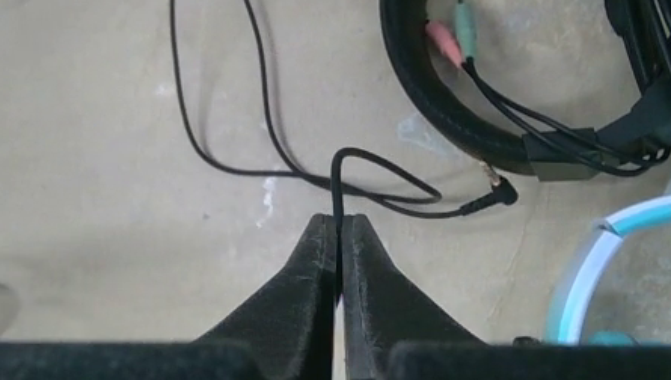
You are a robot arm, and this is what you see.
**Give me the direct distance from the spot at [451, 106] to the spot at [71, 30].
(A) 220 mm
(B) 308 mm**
(A)

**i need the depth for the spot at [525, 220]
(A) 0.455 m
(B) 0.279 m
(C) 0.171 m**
(B)

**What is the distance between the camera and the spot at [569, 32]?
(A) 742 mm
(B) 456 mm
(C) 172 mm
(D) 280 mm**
(D)

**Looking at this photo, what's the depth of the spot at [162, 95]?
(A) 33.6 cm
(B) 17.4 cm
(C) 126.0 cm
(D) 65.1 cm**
(A)

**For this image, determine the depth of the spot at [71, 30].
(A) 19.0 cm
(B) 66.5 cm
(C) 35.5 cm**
(C)

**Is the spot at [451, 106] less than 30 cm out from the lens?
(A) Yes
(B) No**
(A)

